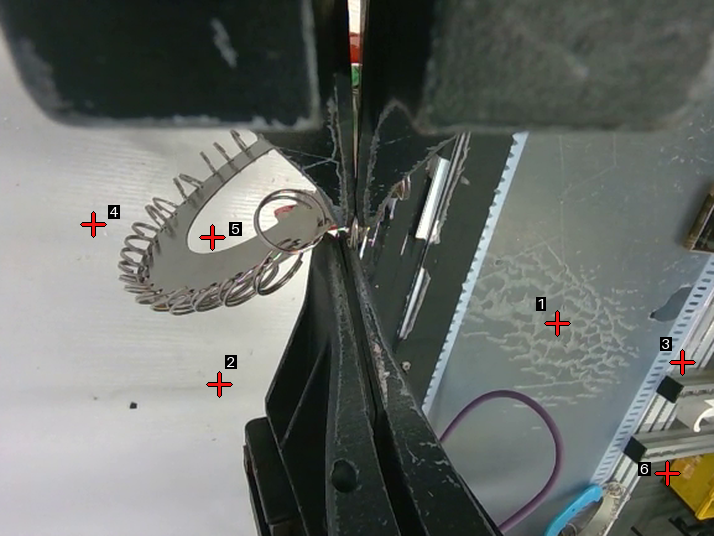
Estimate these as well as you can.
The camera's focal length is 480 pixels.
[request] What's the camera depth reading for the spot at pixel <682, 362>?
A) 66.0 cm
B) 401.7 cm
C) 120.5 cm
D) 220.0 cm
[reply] A)
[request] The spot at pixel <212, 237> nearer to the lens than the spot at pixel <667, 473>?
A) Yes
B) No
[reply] A)
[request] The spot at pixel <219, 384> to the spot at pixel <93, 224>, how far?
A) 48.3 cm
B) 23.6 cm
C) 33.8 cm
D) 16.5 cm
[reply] D)
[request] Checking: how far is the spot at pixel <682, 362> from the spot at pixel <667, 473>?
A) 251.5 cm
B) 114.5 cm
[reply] A)
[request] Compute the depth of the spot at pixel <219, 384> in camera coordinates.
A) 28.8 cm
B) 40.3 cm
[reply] B)
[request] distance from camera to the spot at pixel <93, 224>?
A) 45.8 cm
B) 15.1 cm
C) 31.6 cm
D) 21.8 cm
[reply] C)
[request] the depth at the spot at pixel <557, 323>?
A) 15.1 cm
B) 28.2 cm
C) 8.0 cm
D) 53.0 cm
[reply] D)
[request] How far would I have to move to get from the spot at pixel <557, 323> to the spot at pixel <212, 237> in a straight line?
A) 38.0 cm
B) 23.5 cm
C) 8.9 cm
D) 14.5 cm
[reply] A)
